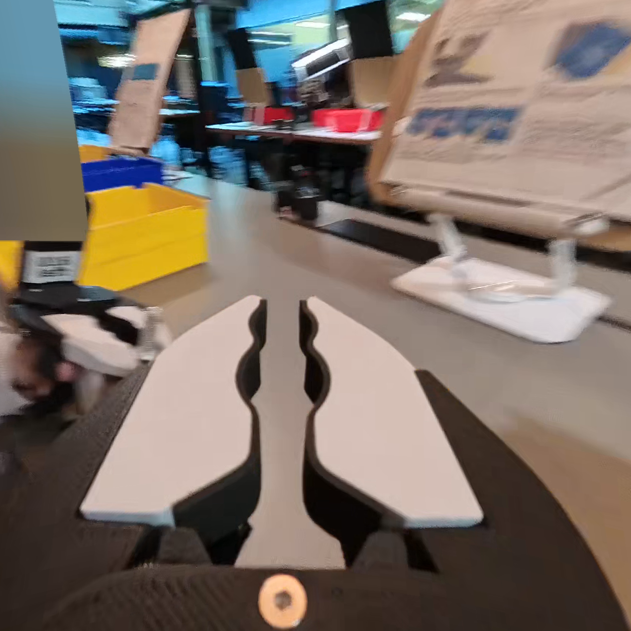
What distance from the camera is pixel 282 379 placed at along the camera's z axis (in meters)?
0.405

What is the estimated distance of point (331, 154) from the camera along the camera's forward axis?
2420 millimetres

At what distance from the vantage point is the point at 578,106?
403mm

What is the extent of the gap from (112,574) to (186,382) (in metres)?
0.041

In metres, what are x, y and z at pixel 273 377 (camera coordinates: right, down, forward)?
(-0.046, 0.065, 0.407)

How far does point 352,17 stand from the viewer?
6.356 feet

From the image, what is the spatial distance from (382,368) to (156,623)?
68 mm

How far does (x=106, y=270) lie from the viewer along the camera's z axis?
547 millimetres

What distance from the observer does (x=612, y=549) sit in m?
0.263

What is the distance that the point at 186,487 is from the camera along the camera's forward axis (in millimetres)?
66

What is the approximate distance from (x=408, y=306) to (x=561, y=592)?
49.5cm

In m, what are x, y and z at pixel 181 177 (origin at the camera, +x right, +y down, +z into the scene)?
(-0.488, -0.491, 1.409)

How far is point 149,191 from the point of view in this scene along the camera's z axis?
29.29 inches

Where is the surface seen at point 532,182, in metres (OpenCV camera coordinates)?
(0.212, -0.131, 0.421)

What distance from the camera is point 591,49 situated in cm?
40.1
